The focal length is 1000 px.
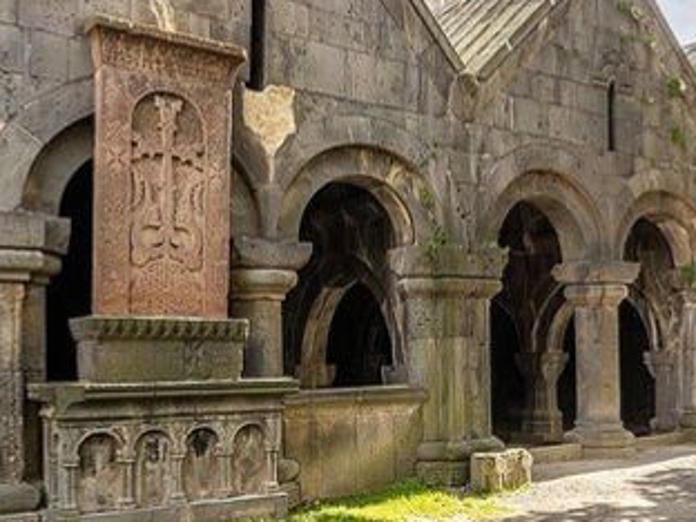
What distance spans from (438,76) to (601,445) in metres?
4.80

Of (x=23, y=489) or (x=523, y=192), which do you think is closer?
(x=23, y=489)

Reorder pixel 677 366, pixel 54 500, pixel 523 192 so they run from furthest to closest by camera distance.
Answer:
pixel 677 366
pixel 523 192
pixel 54 500

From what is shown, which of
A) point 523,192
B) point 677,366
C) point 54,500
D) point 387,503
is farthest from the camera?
point 677,366

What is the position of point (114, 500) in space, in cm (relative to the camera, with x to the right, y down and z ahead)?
(-167, 170, 747)

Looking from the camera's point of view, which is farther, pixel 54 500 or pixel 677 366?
pixel 677 366

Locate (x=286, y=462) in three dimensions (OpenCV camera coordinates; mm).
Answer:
(-508, 1677, 8668)

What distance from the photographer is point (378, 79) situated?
953cm

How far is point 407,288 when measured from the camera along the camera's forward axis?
9935mm

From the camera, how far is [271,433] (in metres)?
8.29

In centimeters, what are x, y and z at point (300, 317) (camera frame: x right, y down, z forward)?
(-63, 74, 1359)

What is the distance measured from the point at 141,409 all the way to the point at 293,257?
1.97 meters

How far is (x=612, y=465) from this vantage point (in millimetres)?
11173

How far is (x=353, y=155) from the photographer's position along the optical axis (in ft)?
30.8

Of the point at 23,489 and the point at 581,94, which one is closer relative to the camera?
the point at 23,489

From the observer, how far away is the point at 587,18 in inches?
455

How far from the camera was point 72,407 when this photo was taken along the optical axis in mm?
7182

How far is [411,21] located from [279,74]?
5.75 ft

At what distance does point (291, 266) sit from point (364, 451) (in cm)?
196

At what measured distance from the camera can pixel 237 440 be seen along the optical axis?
26.6 ft

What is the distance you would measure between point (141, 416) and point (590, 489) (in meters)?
4.51

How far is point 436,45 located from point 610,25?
3.01m

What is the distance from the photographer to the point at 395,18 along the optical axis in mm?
9703
